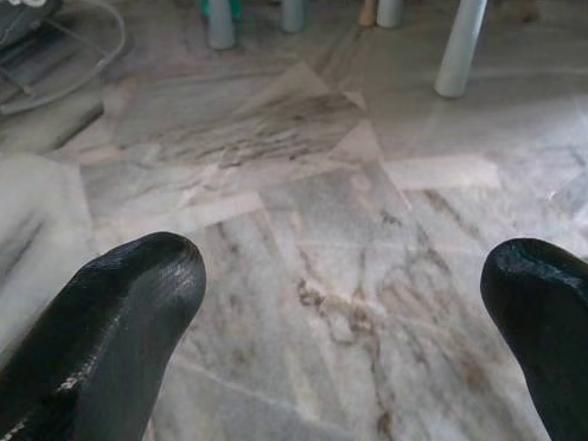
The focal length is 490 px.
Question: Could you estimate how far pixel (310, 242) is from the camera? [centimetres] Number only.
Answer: 102.4

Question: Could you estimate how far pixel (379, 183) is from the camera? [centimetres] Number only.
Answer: 112.9

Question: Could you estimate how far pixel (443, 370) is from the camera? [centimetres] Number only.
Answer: 83.0

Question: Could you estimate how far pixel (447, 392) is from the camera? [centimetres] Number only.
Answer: 80.3

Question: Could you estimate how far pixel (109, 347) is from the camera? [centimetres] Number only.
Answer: 6.6

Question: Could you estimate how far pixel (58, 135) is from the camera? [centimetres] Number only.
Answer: 131.2

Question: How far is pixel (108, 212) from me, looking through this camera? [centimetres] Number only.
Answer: 111.0

